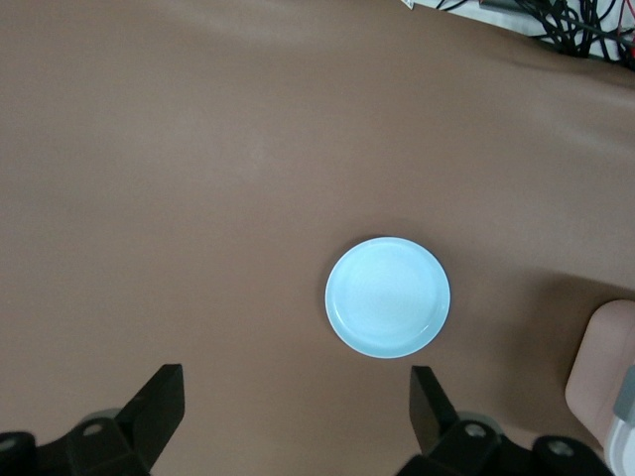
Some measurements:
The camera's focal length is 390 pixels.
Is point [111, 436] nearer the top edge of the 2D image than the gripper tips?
no
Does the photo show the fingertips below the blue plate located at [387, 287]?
yes
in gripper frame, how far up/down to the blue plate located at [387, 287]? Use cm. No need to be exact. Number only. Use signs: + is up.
-4
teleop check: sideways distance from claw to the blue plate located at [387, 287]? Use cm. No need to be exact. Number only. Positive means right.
11
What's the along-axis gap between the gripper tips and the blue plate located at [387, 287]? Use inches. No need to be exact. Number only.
17
